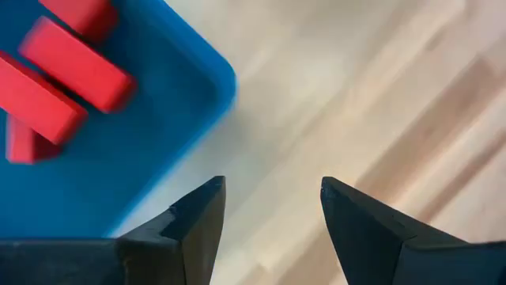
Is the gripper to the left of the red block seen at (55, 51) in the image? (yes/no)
No.
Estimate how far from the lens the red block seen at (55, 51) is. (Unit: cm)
15.9 centimeters.
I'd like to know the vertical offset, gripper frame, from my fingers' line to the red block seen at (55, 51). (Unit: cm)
Up: 5.6 centimeters.
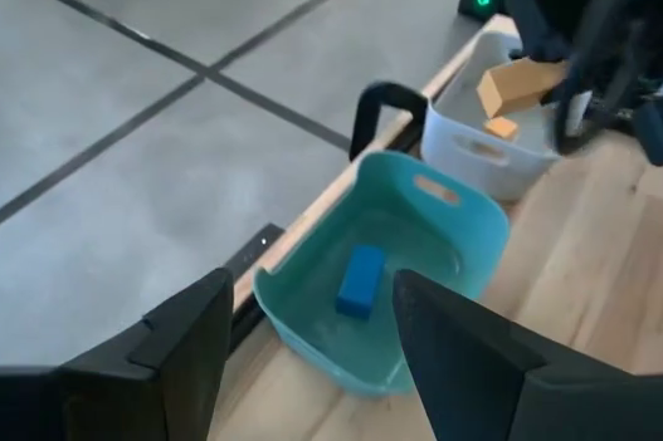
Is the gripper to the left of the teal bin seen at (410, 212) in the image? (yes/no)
Yes.
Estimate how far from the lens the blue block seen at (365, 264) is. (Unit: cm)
36.6 centimeters.
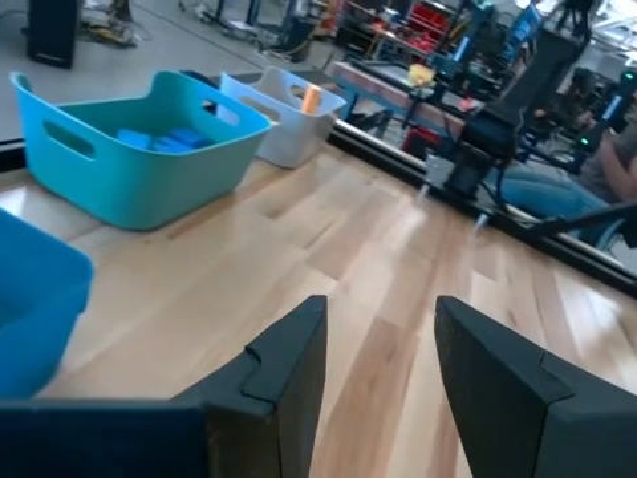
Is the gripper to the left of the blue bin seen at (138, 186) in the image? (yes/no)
No.
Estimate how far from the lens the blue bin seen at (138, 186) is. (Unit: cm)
30.9 centimeters.
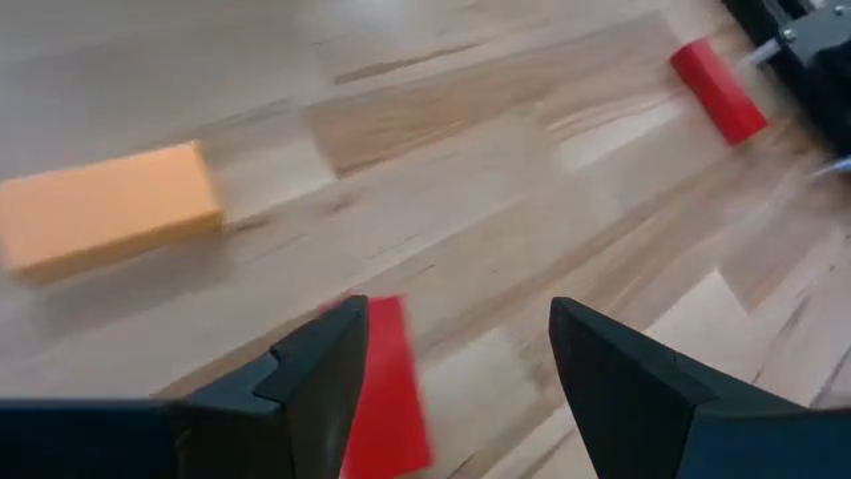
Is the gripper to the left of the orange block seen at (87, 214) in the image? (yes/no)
No.
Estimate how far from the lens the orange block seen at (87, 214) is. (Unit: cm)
13.3 centimeters.
